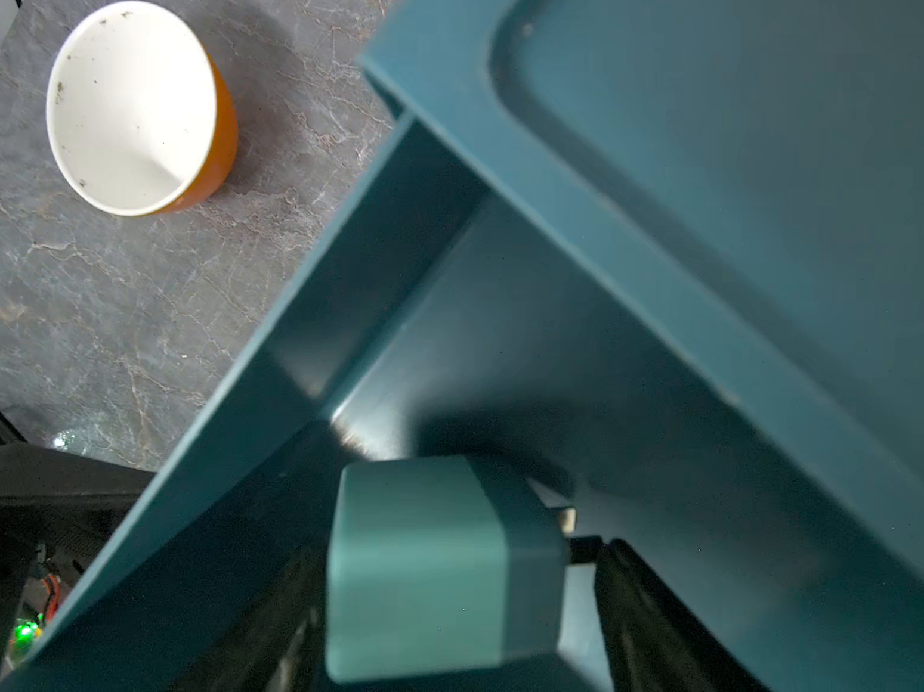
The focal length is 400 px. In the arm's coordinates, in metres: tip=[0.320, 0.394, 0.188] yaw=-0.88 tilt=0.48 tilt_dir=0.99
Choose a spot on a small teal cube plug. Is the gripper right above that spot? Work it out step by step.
Small teal cube plug: at (428, 558)
Spot straight below the gripper: (465, 559)
Error right in the picture ≈ -0.003 m
Error up in the picture ≈ 0.014 m
Picture right, in the arm's axes = (cos(yaw), sin(yaw)) = (cos(-0.88), sin(-0.88)) = (0.637, -0.771)
Picture up, in the arm's axes = (-sin(yaw), cos(yaw)) = (0.771, 0.637)
Move = error right × picture right + error up × picture up = -0.003 × (0.637, -0.771) + 0.014 × (0.771, 0.637) = (0.009, 0.011) m
New position = tip + move = (0.320, 0.394) + (0.009, 0.011) = (0.329, 0.405) m
Distance to move = √(0.009² + 0.011²) = 0.014 m
Lined up (within 0.02 m)? 0.014 < 0.02, so yes
